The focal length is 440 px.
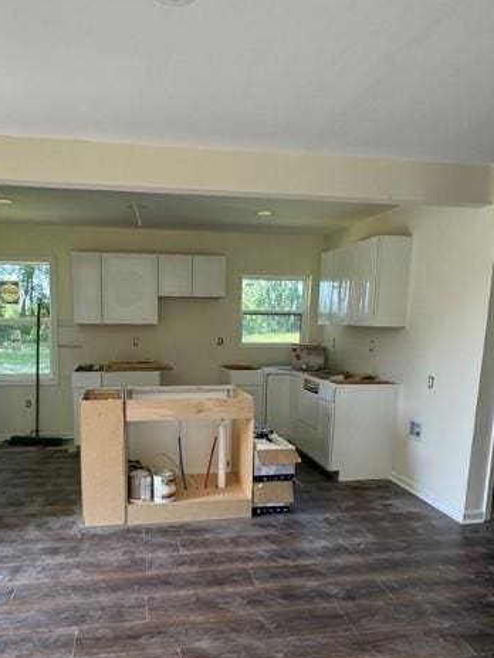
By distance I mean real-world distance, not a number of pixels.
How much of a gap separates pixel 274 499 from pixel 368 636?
4.26 ft

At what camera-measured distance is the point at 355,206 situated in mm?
4367

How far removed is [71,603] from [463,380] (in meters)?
3.05

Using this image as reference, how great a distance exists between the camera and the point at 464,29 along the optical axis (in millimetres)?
2079

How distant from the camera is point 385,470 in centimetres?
420

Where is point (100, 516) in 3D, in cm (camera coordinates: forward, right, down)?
(287, -105, 134)

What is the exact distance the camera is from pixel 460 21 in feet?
6.68

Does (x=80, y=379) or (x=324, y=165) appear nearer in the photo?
(x=324, y=165)

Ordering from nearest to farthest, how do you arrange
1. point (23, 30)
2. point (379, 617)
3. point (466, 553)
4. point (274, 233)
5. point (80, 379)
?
1. point (23, 30)
2. point (379, 617)
3. point (466, 553)
4. point (80, 379)
5. point (274, 233)

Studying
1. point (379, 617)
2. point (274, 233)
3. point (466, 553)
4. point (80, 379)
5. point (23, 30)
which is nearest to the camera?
point (23, 30)

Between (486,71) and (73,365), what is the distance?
4565mm

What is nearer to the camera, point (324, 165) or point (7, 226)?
point (324, 165)

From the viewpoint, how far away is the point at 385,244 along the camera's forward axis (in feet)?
13.9

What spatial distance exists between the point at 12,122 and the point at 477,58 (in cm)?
229

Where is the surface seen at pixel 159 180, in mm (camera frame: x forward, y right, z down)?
(2778, -557, -886)

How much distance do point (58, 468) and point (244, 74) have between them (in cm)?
363

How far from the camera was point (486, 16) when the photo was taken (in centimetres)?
202

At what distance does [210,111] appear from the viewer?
8.02ft

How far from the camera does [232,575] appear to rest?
2.43 metres

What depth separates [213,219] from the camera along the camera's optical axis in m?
4.88

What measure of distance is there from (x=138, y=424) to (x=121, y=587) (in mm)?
1307

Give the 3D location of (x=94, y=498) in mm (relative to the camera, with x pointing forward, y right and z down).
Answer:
(2858, -1079, 1198)

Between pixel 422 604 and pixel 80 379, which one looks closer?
pixel 422 604
